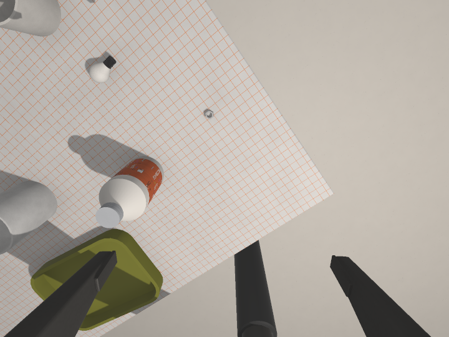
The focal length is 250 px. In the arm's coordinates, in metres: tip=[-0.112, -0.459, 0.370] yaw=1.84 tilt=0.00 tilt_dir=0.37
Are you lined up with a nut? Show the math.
Nut: pixel (207, 116)
Spot straight below the gripper: (226, 120)
Gap right in the picture ~ -0.032 m
Gap up in the picture ~ 0.007 m
Picture right, in the arm's axes = (cos(yaw), sin(yaw)) = (cos(1.84), sin(1.84)) = (-0.266, 0.964)
Picture up, in the arm's axes = (-sin(yaw), cos(yaw)) = (-0.964, -0.266)
Move = gap right * picture right + gap up * picture up = -0.032 * (-0.266, 0.964) + 0.007 * (-0.964, -0.266) = (0.002, -0.033) m
Goal = tip + move = (-0.112, -0.459) + (0.002, -0.033) = (-0.110, -0.492) m
Length of the move = sqrt(0.002**2 + (-0.033)**2) = 0.033 m
Lined up (within 0.02 m)? 0.033 >= 0.02, so no
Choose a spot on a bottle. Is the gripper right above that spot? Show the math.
Bottle: pixel (129, 191)
Spot straight below the gripper: (226, 120)
Gap right in the picture ~ -0.131 m
Gap up in the picture ~ -0.080 m
Picture right, in the arm's axes = (cos(yaw), sin(yaw)) = (cos(1.84), sin(1.84)) = (-0.266, 0.964)
Picture up, in the arm's axes = (-sin(yaw), cos(yaw)) = (-0.964, -0.266)
Move = gap right * picture right + gap up * picture up = -0.131 * (-0.266, 0.964) + (-0.080) * (-0.964, -0.266) = (0.112, -0.105) m
Goal = tip + move = (-0.112, -0.459) + (0.112, -0.105) = (0.000, -0.564) m
Length of the move = sqrt(0.112**2 + (-0.105)**2) = 0.154 m
Lined up (within 0.02 m)? 0.154 >= 0.02, so no
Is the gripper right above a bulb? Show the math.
Bulb: pixel (101, 70)
Spot straight below the gripper: (226, 120)
Gap right in the picture ~ -0.191 m
Gap up in the picture ~ 0.076 m
Picture right, in the arm's axes = (cos(yaw), sin(yaw)) = (cos(1.84), sin(1.84)) = (-0.266, 0.964)
Picture up, in the arm's axes = (-sin(yaw), cos(yaw)) = (-0.964, -0.266)
Move = gap right * picture right + gap up * picture up = -0.191 * (-0.266, 0.964) + 0.076 * (-0.964, -0.266) = (-0.022, -0.204) m
Goal = tip + move = (-0.112, -0.459) + (-0.022, -0.204) = (-0.134, -0.663) m
Length of the move = sqrt((-0.022)**2 + (-0.204)**2) = 0.205 m
Lined up (within 0.02 m)? 0.205 >= 0.02, so no
